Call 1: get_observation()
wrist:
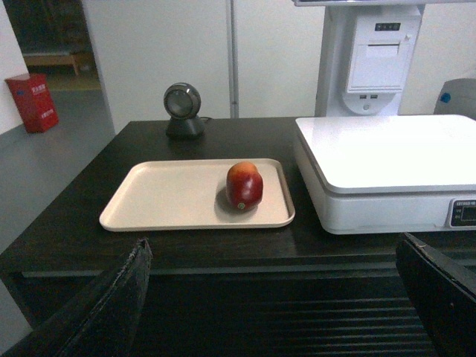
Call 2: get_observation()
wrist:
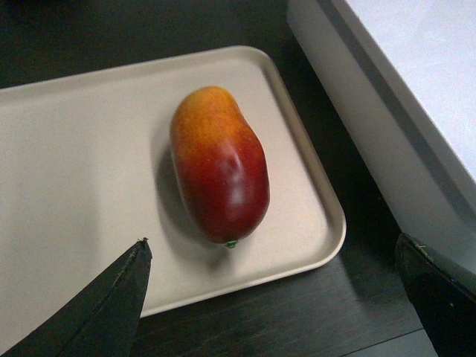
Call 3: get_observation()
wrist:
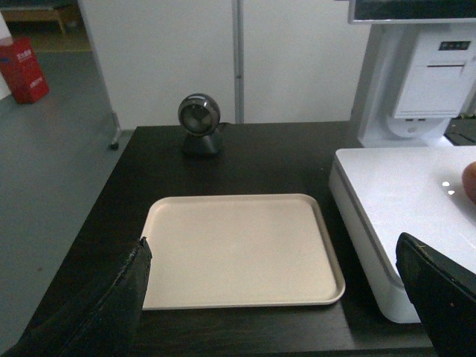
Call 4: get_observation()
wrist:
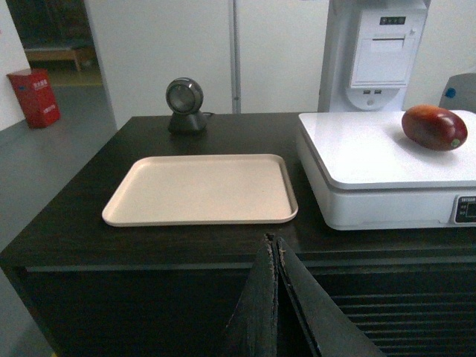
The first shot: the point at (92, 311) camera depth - 6.9 cm
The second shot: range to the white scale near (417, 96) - 15.9 cm
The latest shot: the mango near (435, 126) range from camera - 41.6 cm
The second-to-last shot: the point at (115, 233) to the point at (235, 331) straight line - 26.2 cm
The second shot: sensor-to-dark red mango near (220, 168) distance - 17.8 cm
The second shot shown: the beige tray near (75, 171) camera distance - 23.8 cm
